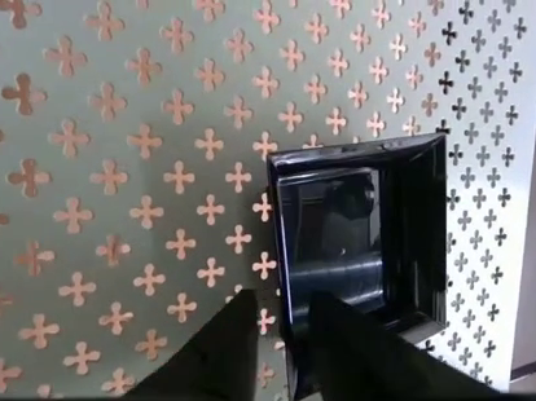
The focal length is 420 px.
the glossy black square mini plate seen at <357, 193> lateral side vs the fingertips - right
hand-cam up/down offset from the gripper's centerline to the glossy black square mini plate - up by 0.023 meters
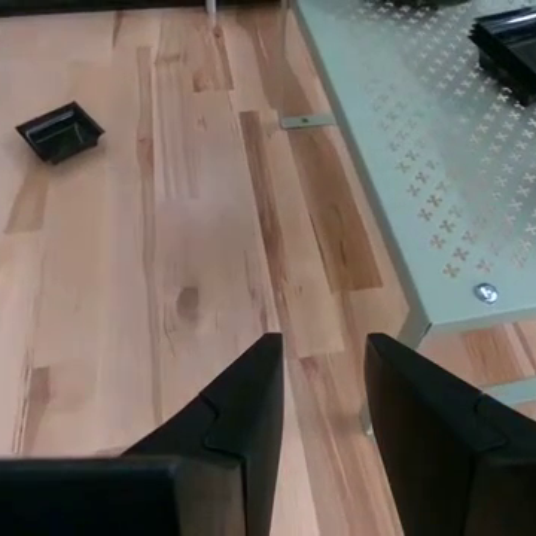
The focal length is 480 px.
the black plate seen at <61, 133> lateral side vs the fingertips - left
hand-cam up/down offset from the gripper's centerline to the black plate seen at <61, 133> - up by 0.016 meters
